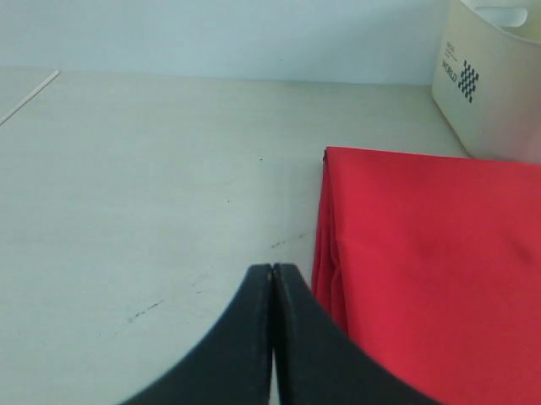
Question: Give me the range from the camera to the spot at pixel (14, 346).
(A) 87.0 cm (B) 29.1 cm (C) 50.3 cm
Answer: (B)

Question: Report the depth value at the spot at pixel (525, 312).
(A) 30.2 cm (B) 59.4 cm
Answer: (A)

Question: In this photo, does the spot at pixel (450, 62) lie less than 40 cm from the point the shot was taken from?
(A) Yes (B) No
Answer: (B)

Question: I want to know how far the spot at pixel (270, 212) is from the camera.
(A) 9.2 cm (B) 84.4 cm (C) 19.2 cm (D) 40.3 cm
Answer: (D)

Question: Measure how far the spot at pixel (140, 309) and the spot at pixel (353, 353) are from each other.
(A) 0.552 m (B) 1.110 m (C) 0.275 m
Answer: (C)

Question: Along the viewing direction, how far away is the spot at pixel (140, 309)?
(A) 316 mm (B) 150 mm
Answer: (A)

